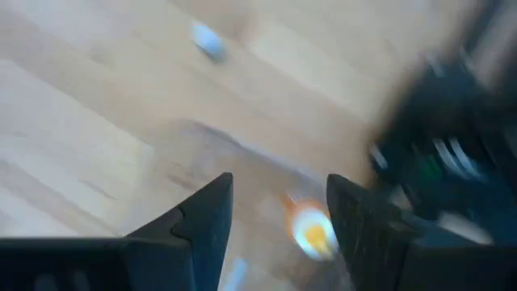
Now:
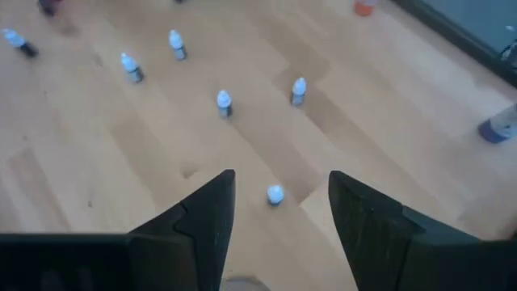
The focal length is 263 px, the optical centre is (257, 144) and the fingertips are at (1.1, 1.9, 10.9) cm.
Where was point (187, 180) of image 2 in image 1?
[99, 64]
